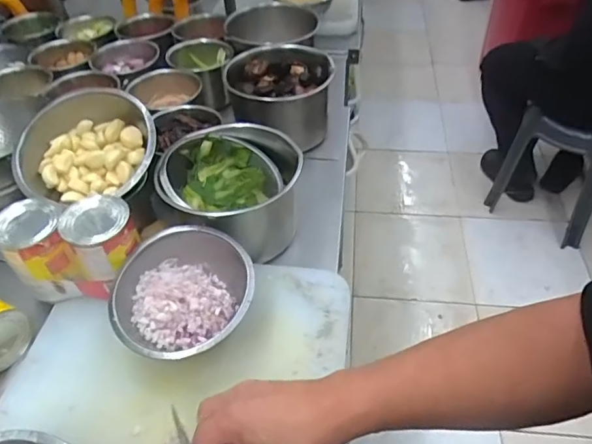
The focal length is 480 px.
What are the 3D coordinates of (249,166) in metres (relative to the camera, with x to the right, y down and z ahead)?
(-0.064, -0.075, 0.651)

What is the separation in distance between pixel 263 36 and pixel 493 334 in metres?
0.825

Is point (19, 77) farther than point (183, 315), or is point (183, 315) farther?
point (19, 77)

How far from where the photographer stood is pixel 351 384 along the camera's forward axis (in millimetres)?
370

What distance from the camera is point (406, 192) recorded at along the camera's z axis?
6.497 feet

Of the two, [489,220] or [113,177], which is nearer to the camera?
[113,177]

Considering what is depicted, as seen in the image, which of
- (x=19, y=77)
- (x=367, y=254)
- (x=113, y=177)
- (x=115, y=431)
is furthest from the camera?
(x=367, y=254)

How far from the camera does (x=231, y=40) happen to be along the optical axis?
0.847 metres

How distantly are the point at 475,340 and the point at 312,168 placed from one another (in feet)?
1.413

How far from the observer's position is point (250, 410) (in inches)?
14.58

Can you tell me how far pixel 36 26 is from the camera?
3.301 feet

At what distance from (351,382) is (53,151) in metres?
0.476

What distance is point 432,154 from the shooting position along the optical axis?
7.042ft

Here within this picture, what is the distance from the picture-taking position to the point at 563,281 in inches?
65.11

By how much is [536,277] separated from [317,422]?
5.088 ft

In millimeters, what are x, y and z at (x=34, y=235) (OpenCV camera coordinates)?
(-279, 14, 510)

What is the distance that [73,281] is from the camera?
533 millimetres

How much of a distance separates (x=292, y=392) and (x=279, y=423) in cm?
2.5

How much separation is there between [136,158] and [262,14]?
1.643 feet

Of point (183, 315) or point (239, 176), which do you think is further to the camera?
point (239, 176)

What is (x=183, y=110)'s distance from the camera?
0.721m

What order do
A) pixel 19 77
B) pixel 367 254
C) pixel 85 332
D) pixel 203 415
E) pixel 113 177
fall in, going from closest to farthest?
pixel 203 415
pixel 85 332
pixel 113 177
pixel 19 77
pixel 367 254

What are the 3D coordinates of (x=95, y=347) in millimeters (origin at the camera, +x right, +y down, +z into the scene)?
(-217, 136, 516)
